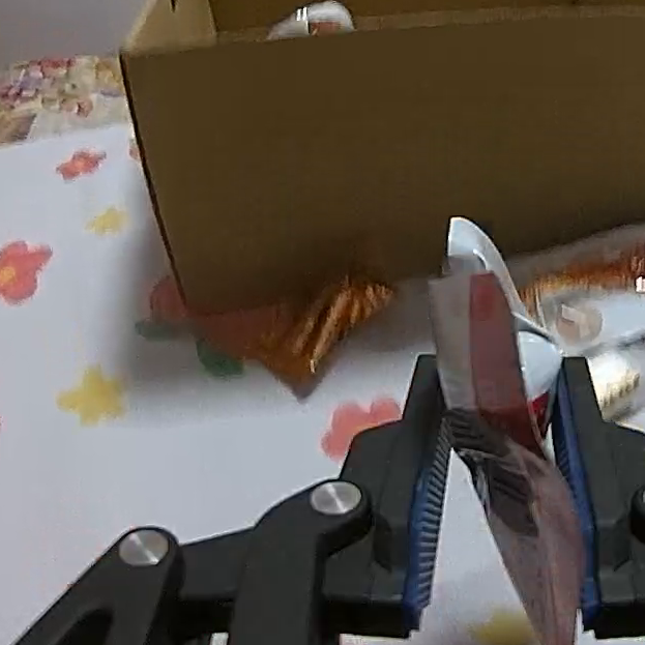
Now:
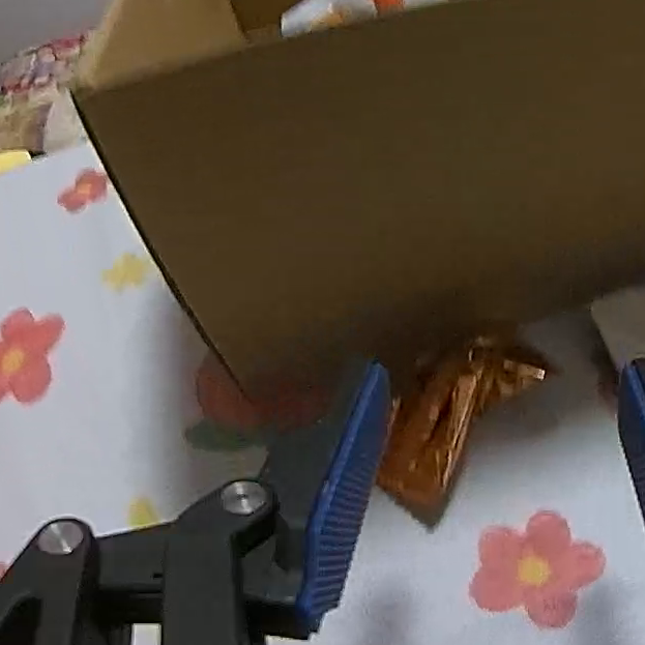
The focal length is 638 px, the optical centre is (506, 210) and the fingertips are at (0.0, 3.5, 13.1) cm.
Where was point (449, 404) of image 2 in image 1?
[326, 312]
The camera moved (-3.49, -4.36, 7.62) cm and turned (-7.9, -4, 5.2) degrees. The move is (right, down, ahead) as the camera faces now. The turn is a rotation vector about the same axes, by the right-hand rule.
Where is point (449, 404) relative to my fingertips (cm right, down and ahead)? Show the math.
Same point in image 1: (326, 312)
Lens distortion: small
With the camera's turn undone = (326, 312) rotated by (7.9, 4, -5.2) degrees = (381, 236)
Disparity in y = 236 - 404 = -168 px
Pixels from centre = 236 - 210 = 26 px
Depth = (focal length × move down - pixels from centre × move ahead) / disparity = (638 × (-4.36) - 26 × 7.62) / (-168) = (-2781.68 - 198.12) / (-168) = -2979.8 / (-168) = 17.7 cm
Right of the camera ≈ -1.6 cm
Down from the camera ≈ 5.6 cm
Offset = (right, down, depth) - fingertips = (-1.6, 5.6, 17.7) - (0.0, 3.5, 13.1) = (-1.6, 2.1, 4.6) cm
Between the fingers? no
